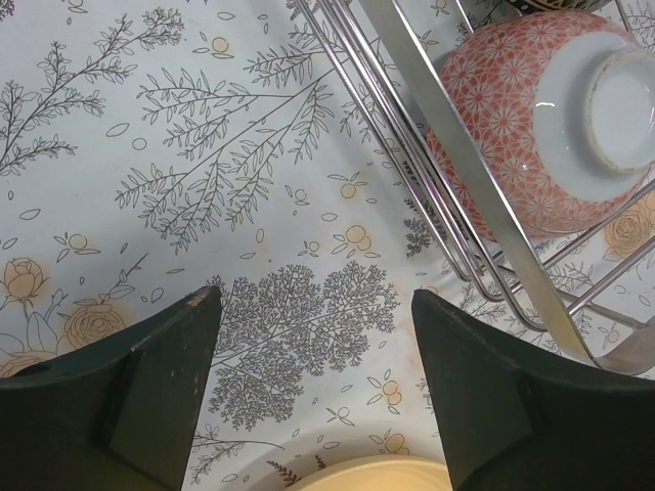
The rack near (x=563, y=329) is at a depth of 12.8 centimeters.
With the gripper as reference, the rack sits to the right.
